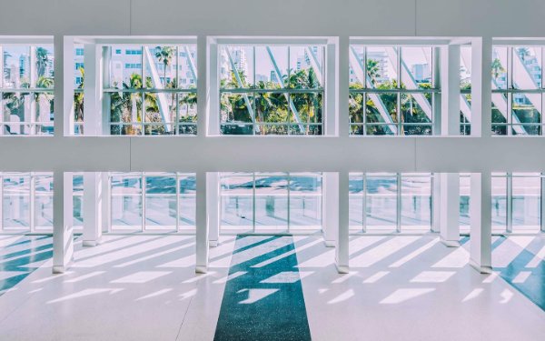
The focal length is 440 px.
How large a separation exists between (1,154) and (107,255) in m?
3.84

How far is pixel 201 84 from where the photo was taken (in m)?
10.9

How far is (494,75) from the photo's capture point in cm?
1773

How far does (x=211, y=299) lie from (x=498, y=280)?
6.71 m

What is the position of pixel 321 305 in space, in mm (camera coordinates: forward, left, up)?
(8891, -986, -2727)

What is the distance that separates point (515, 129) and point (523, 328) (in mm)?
10713

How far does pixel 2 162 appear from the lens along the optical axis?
10.9 meters

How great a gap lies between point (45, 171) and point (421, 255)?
34.0ft

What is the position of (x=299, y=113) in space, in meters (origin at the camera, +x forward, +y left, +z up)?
(16.61, -1.02, 2.17)

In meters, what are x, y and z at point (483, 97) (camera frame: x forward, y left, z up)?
(10.91, -5.26, 1.81)

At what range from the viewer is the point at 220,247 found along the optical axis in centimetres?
1339

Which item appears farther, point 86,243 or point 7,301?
point 86,243

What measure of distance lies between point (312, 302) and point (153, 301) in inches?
129

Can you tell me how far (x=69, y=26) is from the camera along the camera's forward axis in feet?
35.3

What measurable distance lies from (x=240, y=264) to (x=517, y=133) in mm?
11750

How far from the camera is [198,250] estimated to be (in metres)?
11.0

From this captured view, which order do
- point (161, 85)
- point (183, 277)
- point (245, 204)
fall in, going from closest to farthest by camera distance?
point (183, 277) → point (161, 85) → point (245, 204)

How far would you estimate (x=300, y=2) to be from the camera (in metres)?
10.7

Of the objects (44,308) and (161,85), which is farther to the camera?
(161,85)

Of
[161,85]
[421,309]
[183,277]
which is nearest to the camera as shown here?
[421,309]

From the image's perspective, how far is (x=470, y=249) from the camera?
12109 mm

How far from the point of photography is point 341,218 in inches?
430

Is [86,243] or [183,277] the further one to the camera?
[86,243]
